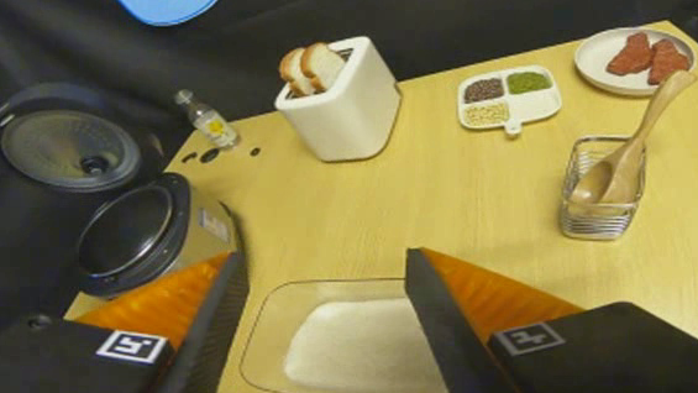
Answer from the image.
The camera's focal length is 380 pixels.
the spot at pixel (168,220) depth value	17.2 in
depth at the pale wooden worktop seen at (465,210)	17.7 in
the spot at pixel (423,72) z-depth	29.0 in
